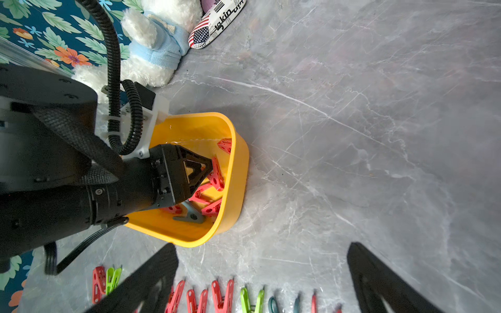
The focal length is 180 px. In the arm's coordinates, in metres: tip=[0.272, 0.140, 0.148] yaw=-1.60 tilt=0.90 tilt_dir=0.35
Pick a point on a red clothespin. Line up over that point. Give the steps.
Red clothespin: pixel (221, 302)
Where the gripper would land: (308, 235)
Gap right in the image ≈ -0.121 m
Gap up in the image ≈ -0.082 m
Image right, in the arm's axes = (cos(yaw), sin(yaw)) = (cos(-1.60), sin(-1.60)) = (-0.029, -1.000)
Image up, in the arm's axes = (-sin(yaw), cos(yaw)) = (1.000, -0.029)
Move = gap right × image right + gap up × image up = -0.121 × (-0.029, -1.000) + (-0.082) × (1.000, -0.029) = (-0.078, 0.123) m
New position = tip + move = (0.272, 0.140) + (-0.078, 0.123) = (0.194, 0.263) m
Distance to move = √((-0.078)² + 0.123²) = 0.146 m
Lined up before the move (within 0.02 m)? 0.146 ≥ 0.02, so no
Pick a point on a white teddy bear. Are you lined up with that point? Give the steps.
White teddy bear: pixel (159, 29)
Where the gripper would land: (308, 235)
Gap right in the image ≈ -0.233 m
Gap up in the image ≈ 0.337 m
Image right, in the arm's axes = (cos(yaw), sin(yaw)) = (cos(-1.60), sin(-1.60)) = (-0.029, -1.000)
Image up, in the arm's axes = (-sin(yaw), cos(yaw)) = (1.000, -0.029)
Move = gap right × image right + gap up × image up = -0.233 × (-0.029, -1.000) + 0.337 × (1.000, -0.029) = (0.344, 0.223) m
New position = tip + move = (0.272, 0.140) + (0.344, 0.223) = (0.616, 0.363) m
Distance to move = √(0.344² + 0.223²) = 0.410 m
Lined up (within 0.02 m)? 0.410 ≥ 0.02, so no
